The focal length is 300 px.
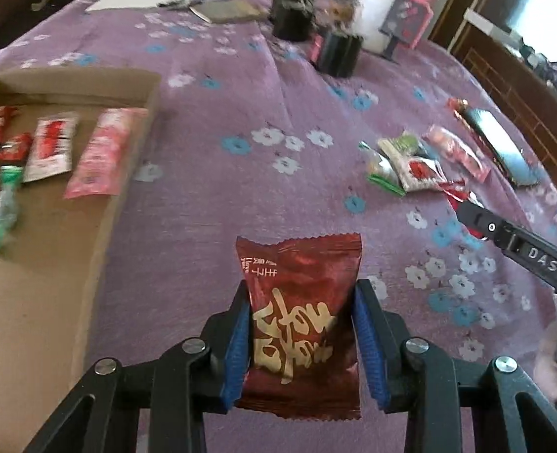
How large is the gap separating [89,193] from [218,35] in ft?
1.01

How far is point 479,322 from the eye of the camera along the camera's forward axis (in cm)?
19.4

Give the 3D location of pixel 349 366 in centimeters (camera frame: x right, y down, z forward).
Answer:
(2.5, 5.1, 10.1)

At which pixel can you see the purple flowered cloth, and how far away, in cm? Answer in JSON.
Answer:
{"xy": [221, 201], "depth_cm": 20.8}

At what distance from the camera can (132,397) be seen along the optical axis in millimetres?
69

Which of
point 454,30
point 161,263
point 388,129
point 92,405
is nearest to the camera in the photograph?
point 92,405

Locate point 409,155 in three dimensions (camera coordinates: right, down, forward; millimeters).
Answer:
(128, -69, 273)

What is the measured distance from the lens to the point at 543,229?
295 mm

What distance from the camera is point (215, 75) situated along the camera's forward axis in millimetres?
291

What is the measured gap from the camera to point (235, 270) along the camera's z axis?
18.2cm

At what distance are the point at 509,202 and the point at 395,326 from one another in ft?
1.06

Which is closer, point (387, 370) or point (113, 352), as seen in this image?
point (387, 370)

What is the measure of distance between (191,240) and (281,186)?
0.08m

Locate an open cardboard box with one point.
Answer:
(23, 280)

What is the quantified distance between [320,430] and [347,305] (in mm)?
85

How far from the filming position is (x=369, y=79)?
14.36 inches

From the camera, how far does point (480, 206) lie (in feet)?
0.64

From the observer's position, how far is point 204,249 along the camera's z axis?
18.5 cm

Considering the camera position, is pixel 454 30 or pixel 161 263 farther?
pixel 454 30
